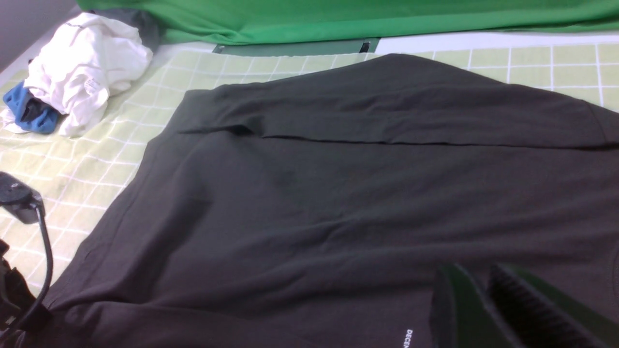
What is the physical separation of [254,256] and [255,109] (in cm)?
23.9

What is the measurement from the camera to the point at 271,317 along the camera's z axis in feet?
1.389

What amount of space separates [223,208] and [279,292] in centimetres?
14.1

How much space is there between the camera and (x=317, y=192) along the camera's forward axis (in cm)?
49.9

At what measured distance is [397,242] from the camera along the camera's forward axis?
1.410 ft

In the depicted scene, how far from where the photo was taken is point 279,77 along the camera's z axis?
2.170ft

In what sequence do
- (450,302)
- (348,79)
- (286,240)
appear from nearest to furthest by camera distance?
(450,302) < (286,240) < (348,79)

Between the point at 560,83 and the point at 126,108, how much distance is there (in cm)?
63.6

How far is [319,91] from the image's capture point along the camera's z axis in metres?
0.608

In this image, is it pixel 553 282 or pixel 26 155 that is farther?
pixel 26 155

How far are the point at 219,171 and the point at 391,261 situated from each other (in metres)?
0.264

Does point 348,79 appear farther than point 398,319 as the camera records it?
Yes

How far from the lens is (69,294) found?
51.9cm

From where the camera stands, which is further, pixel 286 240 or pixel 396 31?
pixel 396 31

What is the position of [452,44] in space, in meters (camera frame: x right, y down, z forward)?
(0.189, -0.196, 0.624)

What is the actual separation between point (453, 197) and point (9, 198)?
0.436 m

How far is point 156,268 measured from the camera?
0.504 metres

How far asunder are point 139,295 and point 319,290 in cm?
21.1

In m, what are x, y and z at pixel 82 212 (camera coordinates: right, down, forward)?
(-0.325, 0.042, 0.608)

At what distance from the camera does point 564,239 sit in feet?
1.260

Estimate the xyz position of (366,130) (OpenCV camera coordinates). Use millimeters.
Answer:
(59, -64, 539)

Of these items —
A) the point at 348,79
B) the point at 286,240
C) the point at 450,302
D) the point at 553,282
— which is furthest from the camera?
the point at 348,79

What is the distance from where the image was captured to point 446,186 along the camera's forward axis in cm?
45.4
